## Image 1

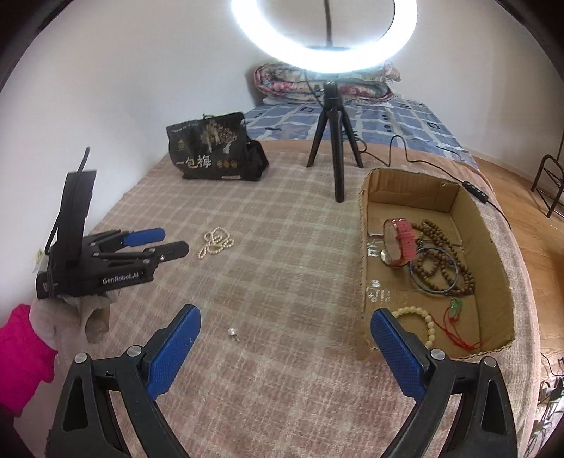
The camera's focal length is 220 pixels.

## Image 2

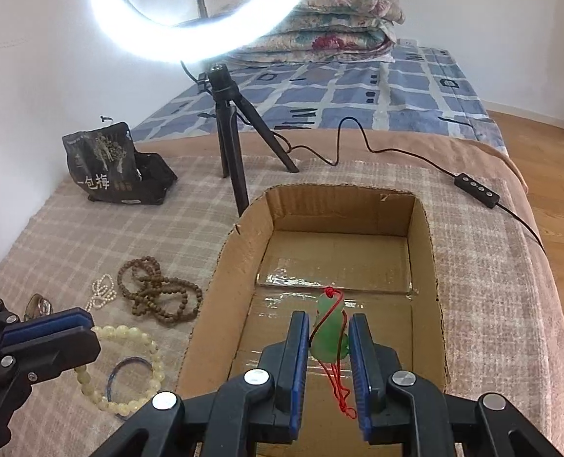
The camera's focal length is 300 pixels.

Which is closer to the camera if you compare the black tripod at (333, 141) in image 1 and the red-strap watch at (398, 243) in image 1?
red-strap watch
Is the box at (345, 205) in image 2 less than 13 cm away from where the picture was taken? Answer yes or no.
No
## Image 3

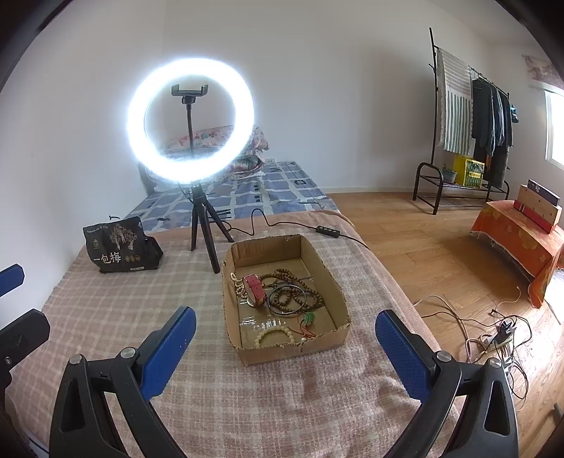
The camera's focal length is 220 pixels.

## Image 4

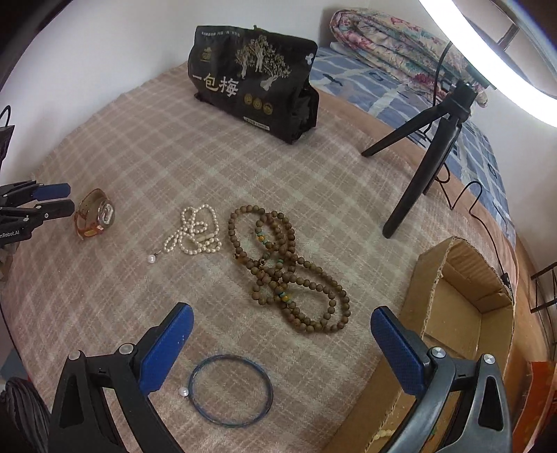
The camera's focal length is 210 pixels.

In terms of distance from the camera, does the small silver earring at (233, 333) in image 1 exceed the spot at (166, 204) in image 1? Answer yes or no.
No
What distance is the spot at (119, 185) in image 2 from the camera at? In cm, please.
45.0
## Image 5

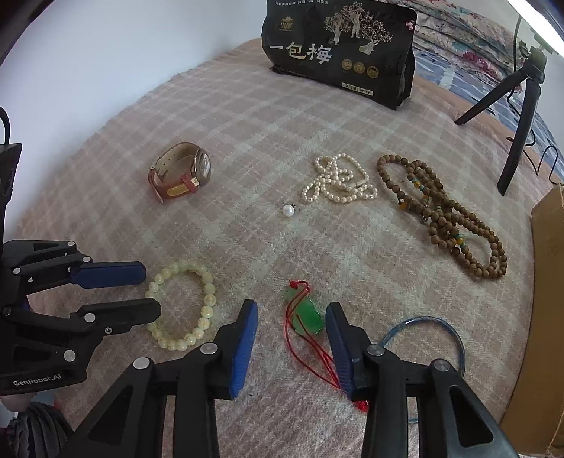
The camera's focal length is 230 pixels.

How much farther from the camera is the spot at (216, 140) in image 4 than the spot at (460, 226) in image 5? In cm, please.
10.9
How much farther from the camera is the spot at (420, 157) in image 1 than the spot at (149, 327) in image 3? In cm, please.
9.2
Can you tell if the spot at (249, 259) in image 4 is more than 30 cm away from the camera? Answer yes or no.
No
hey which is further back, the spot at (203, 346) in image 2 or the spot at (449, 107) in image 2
spot at (449, 107) in image 2
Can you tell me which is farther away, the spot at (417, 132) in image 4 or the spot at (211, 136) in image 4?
spot at (417, 132) in image 4
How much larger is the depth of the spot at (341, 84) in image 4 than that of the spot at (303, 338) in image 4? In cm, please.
25.9
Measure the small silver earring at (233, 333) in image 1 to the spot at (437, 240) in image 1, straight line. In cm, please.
29.0
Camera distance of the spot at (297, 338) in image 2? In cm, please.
9.7
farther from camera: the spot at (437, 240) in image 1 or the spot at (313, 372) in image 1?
spot at (437, 240) in image 1
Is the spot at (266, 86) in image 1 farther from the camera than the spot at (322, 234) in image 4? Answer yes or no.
Yes
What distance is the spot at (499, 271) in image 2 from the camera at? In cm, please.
25.4
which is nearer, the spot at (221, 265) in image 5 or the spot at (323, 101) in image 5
spot at (221, 265) in image 5
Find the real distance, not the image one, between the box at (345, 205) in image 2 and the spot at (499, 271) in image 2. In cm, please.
18.3
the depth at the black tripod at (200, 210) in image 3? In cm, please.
46.4
